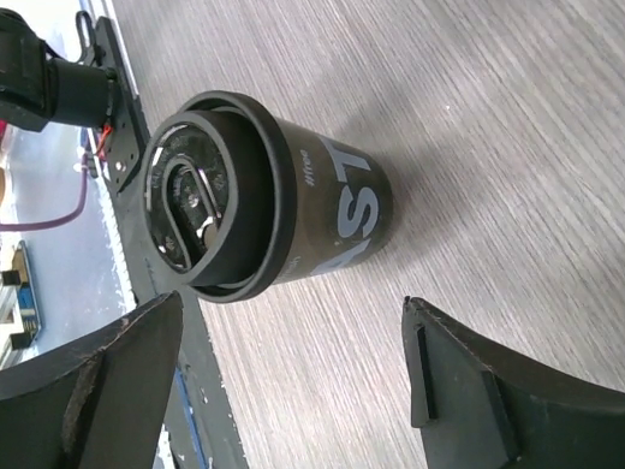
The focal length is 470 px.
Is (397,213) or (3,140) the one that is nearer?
(397,213)

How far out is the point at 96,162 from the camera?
54.1 centimetres

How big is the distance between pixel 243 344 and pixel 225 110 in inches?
7.80

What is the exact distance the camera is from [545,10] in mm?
200

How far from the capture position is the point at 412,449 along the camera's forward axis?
24.0 centimetres

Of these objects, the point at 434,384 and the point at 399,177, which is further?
the point at 399,177

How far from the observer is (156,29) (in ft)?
1.456

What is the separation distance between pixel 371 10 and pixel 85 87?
1.056ft

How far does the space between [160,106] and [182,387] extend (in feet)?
0.842

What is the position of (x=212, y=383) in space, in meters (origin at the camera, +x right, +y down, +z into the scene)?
(-0.081, 0.119, 0.371)

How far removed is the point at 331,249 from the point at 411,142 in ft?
0.254

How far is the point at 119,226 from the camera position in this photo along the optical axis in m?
0.494

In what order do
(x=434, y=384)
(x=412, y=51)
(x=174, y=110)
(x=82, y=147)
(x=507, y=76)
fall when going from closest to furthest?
1. (x=434, y=384)
2. (x=507, y=76)
3. (x=412, y=51)
4. (x=174, y=110)
5. (x=82, y=147)

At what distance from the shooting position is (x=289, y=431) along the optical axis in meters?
0.307

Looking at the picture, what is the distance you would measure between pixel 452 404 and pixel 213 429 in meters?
0.313

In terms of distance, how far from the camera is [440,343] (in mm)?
110

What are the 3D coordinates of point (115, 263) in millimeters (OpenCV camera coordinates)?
(-212, 32, 498)

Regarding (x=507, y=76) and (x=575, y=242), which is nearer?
(x=575, y=242)

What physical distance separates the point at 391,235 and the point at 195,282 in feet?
0.370

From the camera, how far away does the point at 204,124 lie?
17.7 centimetres

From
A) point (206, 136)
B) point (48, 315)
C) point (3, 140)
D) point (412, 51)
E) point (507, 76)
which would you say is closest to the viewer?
point (206, 136)

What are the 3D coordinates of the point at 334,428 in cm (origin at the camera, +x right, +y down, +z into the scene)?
(1.3, 11.6, 27.8)

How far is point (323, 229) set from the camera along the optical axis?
0.645 ft
